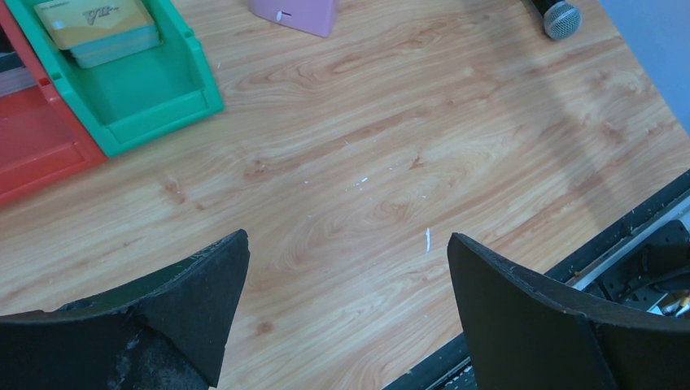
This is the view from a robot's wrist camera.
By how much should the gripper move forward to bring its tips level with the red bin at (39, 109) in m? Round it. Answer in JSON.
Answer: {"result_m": 0.21}
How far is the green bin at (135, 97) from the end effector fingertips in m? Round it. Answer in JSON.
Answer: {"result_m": 0.35}
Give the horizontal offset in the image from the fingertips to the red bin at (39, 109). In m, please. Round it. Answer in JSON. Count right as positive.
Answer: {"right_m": -0.31}
